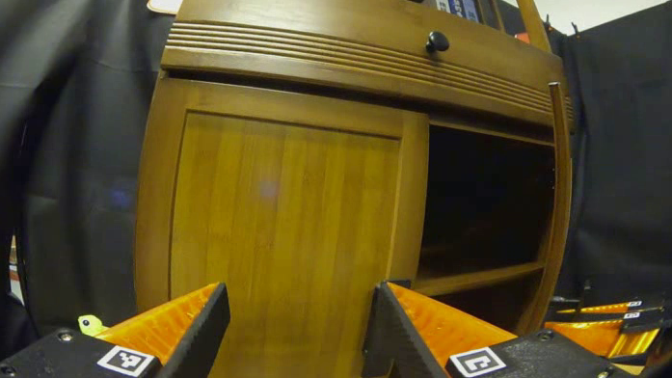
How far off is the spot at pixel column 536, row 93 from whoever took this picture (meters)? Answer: 0.343
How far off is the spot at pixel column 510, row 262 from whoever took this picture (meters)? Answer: 0.434
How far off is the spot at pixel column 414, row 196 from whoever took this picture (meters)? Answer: 0.293
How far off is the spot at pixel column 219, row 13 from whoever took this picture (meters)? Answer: 0.241
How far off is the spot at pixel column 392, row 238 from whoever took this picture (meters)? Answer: 0.286
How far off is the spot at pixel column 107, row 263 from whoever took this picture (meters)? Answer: 0.534
